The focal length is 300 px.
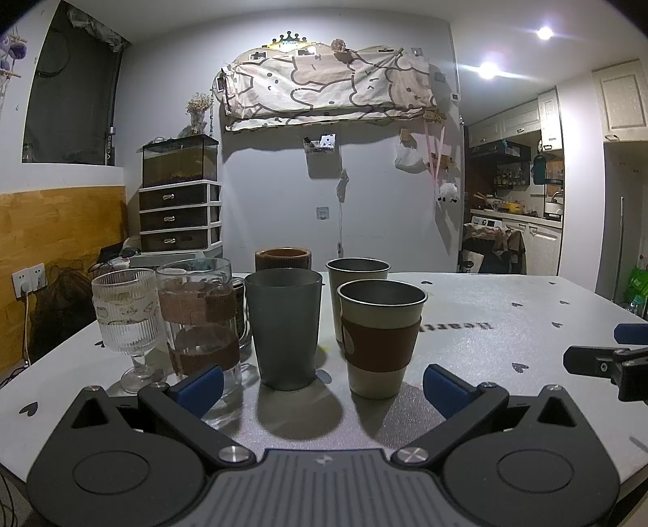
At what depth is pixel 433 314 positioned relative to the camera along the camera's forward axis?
49.8 centimetres

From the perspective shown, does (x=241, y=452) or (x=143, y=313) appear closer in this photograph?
(x=241, y=452)

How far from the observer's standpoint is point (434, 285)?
0.66 m

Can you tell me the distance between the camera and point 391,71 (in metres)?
1.07

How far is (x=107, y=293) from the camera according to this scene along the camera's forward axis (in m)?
0.23

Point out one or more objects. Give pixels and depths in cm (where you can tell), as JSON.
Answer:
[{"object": "dark grey cup", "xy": [284, 328], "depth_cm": 27.2}, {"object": "brown cup", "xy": [284, 260], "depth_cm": 34.7}, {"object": "tank", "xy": [180, 163], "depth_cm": 106.6}, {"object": "ribbed stemmed glass", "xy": [126, 324]}, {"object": "white table", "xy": [486, 349], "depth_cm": 36.8}, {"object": "brown sleeve", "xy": [381, 341], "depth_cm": 25.4}]

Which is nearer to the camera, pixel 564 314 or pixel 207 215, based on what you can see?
pixel 564 314

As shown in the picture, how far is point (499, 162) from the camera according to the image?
2.83m

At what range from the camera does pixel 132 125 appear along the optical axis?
1.14 metres

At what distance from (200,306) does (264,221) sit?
1.13 metres

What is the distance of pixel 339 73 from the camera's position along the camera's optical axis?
1.08 metres

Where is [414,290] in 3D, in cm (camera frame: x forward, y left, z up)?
(28.7, -8.9, 0.6)

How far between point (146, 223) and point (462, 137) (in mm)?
1473

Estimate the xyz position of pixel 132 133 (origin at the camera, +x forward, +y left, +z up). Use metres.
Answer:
(1.155, 0.978, 0.834)

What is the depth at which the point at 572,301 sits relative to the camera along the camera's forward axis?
53.9 cm

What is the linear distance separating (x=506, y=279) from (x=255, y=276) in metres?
0.71

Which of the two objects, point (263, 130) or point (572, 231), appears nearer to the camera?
point (263, 130)

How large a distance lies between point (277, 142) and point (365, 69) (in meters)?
0.53
